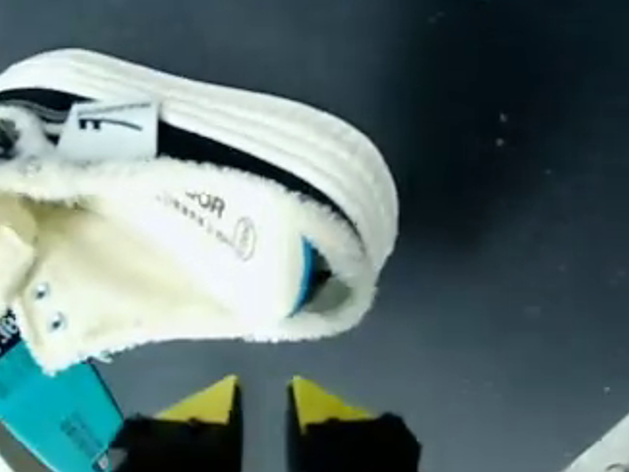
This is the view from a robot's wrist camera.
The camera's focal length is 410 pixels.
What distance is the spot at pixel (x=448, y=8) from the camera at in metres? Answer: 0.105 meters
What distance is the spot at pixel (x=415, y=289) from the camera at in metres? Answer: 0.172 meters
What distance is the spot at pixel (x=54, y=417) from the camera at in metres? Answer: 0.402 meters
